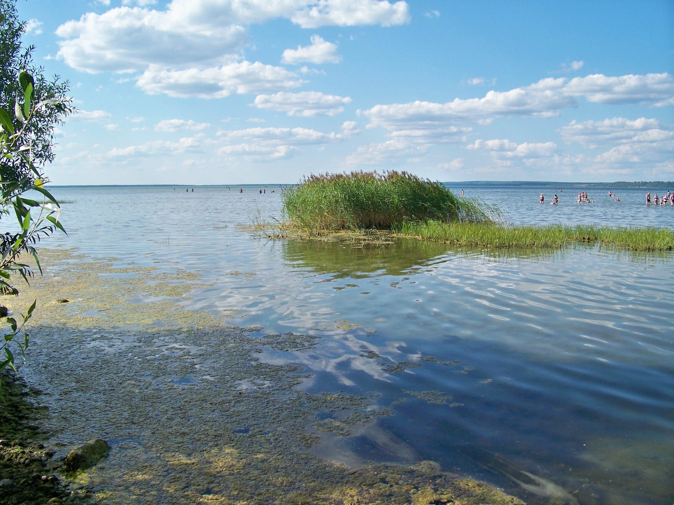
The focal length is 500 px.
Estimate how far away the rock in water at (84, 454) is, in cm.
391.4
